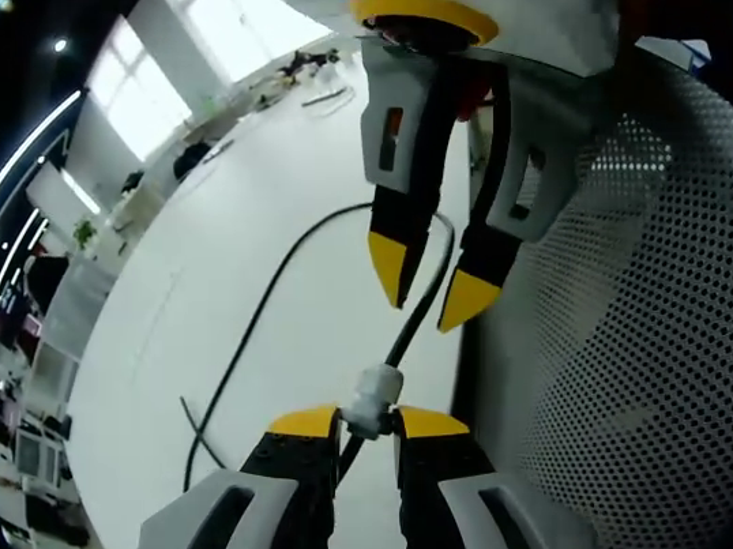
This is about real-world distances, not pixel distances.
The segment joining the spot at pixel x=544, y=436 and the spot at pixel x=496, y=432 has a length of 4.1 cm.
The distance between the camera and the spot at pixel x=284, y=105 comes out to 107.9 cm.
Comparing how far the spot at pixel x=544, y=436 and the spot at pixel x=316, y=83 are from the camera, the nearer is the spot at pixel x=544, y=436.
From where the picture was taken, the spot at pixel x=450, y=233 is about 31.1 cm away.
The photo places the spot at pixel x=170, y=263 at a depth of 59.9 cm.
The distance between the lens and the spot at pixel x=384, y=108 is 9.4 cm.
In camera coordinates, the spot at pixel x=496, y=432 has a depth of 18.7 cm.
